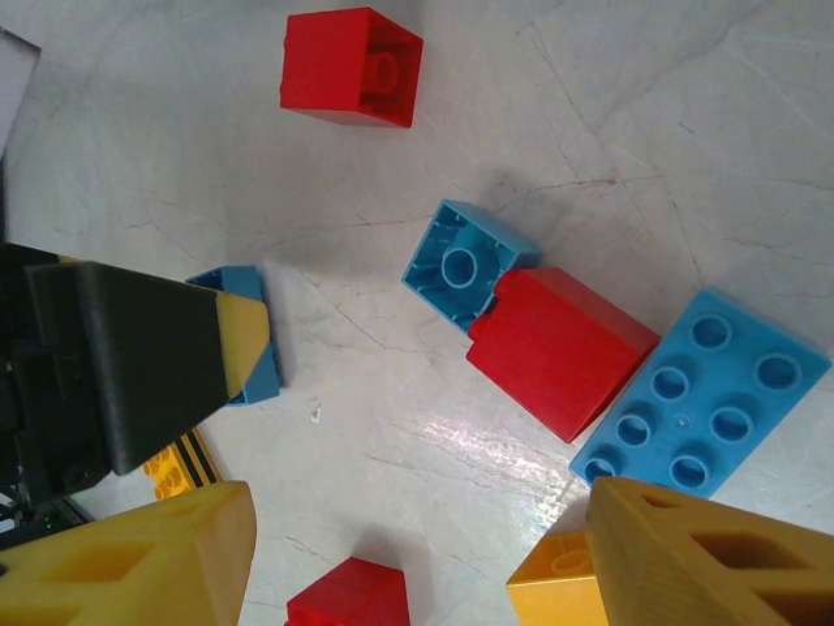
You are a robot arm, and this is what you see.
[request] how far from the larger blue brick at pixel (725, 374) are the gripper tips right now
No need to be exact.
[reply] Something like 8 cm.
